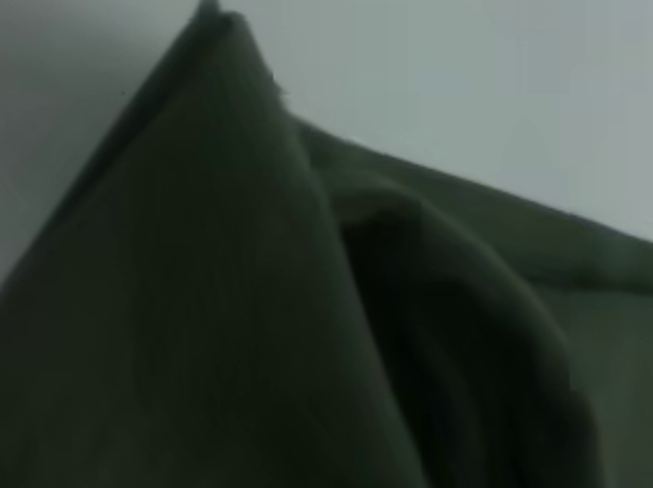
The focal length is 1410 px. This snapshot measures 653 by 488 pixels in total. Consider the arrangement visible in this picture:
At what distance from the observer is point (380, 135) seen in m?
0.326

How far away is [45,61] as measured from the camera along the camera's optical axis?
0.839 ft

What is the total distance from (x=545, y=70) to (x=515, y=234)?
5.0cm

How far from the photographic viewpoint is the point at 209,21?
28.7cm

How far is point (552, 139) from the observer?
38.1 centimetres

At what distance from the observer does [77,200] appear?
0.851ft

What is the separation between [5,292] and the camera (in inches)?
9.64

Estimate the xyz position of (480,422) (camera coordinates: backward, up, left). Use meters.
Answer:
(-0.325, -0.041, -0.035)

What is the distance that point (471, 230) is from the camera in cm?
34.3

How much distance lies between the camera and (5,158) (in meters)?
0.248

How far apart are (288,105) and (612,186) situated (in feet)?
0.436

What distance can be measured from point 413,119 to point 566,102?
2.68 inches

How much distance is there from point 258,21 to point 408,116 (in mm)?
52

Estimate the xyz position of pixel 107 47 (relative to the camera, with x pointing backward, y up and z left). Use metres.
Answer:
(-0.267, 0.038, 0.042)

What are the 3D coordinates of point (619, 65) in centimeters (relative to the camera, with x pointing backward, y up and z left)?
(-41.0, 5.1, -8.4)

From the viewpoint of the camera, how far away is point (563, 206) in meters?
0.382
